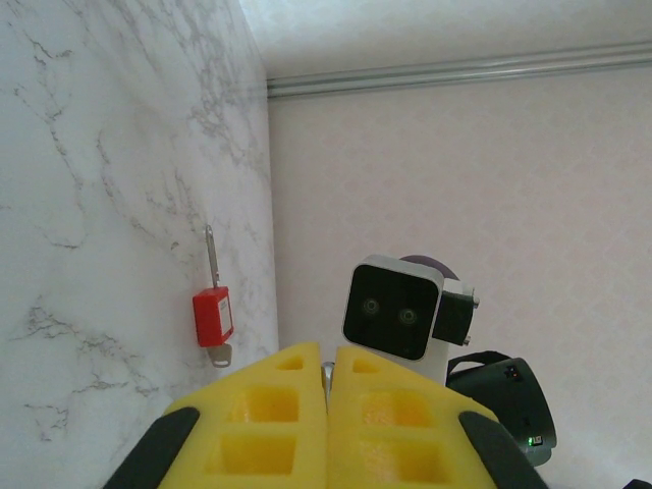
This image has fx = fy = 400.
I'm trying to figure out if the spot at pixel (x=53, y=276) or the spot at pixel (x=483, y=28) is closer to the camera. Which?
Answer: The closer one is the spot at pixel (x=53, y=276).
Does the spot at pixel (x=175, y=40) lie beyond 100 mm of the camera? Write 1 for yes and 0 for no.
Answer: 1
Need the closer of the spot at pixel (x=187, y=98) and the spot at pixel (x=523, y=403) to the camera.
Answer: The spot at pixel (x=523, y=403) is the nearer one.
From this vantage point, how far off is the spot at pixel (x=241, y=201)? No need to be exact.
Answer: It's about 532 mm away.
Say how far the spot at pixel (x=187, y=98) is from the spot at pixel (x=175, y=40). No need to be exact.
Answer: About 48 mm.
